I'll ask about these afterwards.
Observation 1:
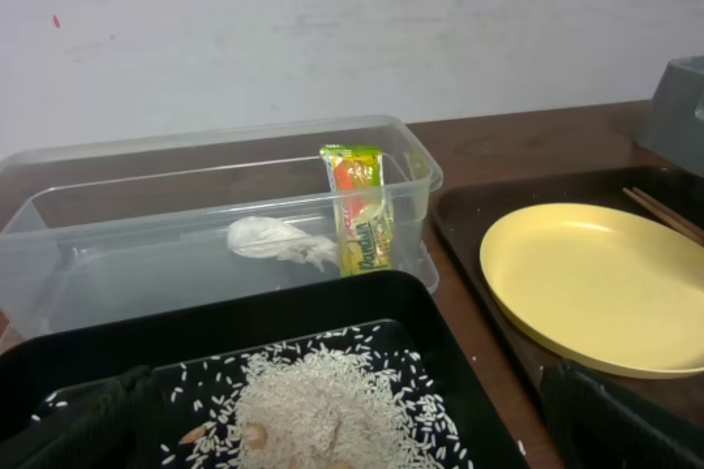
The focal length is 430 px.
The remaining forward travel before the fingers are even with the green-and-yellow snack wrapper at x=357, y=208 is 183 millimeters.
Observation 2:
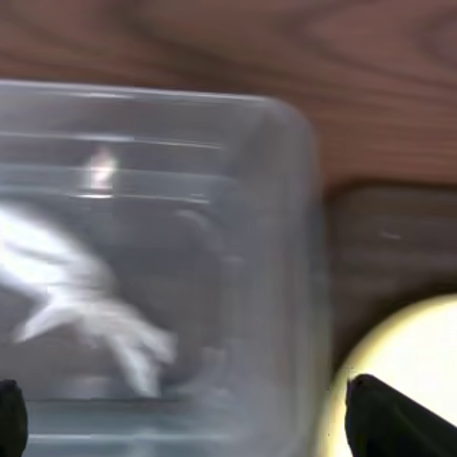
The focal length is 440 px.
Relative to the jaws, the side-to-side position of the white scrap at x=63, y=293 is 59 millimeters left.
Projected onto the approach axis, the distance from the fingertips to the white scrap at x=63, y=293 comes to 117 millimeters.
